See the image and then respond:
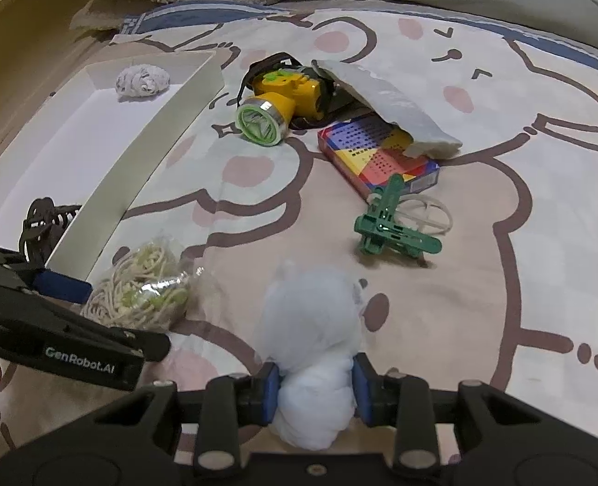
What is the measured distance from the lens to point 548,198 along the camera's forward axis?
0.222 meters

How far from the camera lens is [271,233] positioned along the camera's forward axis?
250mm

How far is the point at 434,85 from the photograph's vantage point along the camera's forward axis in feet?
1.037

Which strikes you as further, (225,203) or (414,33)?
(414,33)

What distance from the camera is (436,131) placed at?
0.778ft

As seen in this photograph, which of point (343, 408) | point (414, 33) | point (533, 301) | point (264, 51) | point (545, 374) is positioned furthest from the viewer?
point (264, 51)

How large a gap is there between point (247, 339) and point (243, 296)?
0.029 m

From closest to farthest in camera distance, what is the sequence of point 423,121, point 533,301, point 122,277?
1. point 533,301
2. point 122,277
3. point 423,121

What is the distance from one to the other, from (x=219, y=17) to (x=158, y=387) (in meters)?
0.594

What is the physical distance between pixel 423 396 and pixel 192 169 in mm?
288

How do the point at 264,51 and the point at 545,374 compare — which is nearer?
the point at 545,374

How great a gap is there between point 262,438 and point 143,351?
0.084 metres

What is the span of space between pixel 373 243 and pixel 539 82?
306 millimetres

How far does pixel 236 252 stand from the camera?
24.4 cm

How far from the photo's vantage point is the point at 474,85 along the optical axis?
30.6 centimetres

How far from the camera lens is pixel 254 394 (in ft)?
0.310

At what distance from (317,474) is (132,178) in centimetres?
31.2

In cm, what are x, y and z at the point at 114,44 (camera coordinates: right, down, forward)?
(-36.0, -39.5, 52.0)

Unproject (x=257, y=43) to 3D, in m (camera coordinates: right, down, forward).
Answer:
(-0.060, -0.277, 0.418)

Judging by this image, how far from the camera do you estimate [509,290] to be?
0.629 feet

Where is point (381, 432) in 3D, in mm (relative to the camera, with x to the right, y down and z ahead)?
(43, 100, 159)

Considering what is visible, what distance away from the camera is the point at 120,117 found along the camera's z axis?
1.301 ft

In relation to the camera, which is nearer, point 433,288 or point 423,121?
point 433,288
